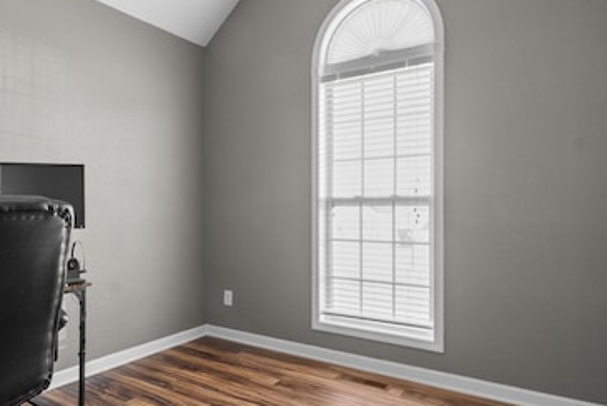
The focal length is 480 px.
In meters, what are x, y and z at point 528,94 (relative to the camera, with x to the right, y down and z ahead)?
(1.26, -0.63, 2.99)

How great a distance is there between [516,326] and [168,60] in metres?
3.12

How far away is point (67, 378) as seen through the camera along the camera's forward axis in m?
2.91

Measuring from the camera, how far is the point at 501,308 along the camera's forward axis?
307 cm

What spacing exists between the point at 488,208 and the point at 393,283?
804 mm

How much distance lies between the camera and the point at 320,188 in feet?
12.1

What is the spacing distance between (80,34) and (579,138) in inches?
123

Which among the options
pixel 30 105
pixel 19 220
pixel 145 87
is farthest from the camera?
pixel 145 87

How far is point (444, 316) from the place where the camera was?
3.21 m

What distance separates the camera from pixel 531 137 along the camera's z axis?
2.98 meters

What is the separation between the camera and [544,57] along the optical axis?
294 cm

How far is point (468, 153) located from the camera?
315cm

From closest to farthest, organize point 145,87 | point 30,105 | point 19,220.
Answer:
point 19,220, point 30,105, point 145,87

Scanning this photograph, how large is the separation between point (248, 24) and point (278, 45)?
0.38 m

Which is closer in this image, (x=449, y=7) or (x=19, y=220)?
(x=19, y=220)

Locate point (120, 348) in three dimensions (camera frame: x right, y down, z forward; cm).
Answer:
(-136, 108, 335)

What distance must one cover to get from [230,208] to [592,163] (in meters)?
2.50

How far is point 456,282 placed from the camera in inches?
125

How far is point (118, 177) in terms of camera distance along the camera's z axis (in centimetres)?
338

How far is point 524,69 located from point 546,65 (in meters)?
0.10

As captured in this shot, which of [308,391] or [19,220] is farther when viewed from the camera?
[308,391]

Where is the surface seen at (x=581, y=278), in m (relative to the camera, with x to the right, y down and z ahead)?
(1.48, 0.41, 2.87)
